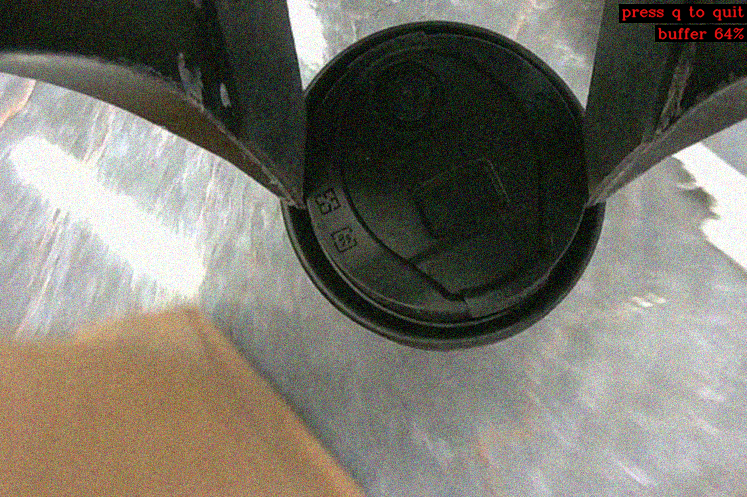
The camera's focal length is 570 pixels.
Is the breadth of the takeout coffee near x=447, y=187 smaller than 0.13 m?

Yes.

